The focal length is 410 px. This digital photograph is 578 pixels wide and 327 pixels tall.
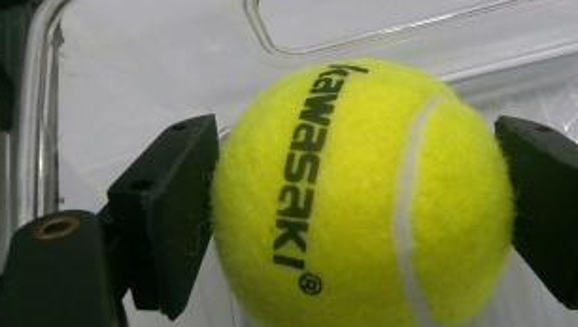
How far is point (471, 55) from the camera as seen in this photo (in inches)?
5.37

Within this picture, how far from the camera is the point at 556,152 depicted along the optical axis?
8.2 centimetres

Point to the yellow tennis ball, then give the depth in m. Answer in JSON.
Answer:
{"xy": [359, 210], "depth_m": 0.074}

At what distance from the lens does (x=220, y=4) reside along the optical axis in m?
0.17

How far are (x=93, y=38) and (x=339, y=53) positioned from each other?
10.4 centimetres

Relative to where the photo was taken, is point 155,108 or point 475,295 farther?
point 155,108

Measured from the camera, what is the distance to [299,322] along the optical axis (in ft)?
0.27

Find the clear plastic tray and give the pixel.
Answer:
(119, 76)

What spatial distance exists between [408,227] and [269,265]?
2.8 centimetres

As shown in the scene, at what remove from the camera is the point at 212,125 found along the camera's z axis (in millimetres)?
105

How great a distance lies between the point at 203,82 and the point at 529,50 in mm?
117

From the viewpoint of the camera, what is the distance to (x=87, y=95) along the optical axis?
6.73 inches

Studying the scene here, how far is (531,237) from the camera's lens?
0.09 m

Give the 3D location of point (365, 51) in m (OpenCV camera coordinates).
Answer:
(0.027, -0.040, 0.146)

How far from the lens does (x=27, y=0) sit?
1131 millimetres

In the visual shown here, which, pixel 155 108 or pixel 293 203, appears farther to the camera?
pixel 155 108

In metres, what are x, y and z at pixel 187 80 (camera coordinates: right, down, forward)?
(-0.038, -0.032, 0.162)
